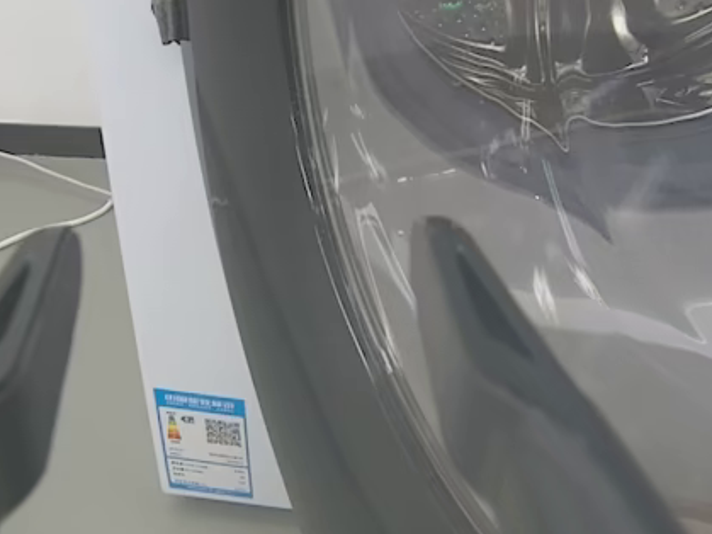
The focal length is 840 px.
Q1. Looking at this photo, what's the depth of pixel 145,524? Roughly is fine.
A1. Depth: 0.69 m.

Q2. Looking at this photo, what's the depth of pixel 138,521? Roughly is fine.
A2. Depth: 0.69 m.

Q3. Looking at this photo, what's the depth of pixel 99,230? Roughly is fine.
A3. Depth: 1.04 m.

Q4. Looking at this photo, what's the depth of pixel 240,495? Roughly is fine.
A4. Depth: 0.67 m.

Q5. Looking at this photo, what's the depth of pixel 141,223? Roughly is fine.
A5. Depth: 0.52 m.

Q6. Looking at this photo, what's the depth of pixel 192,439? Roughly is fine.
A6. Depth: 0.63 m.

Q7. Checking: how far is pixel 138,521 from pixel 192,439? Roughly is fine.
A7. It's about 0.11 m.

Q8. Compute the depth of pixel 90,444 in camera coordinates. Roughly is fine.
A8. Close to 0.76 m.

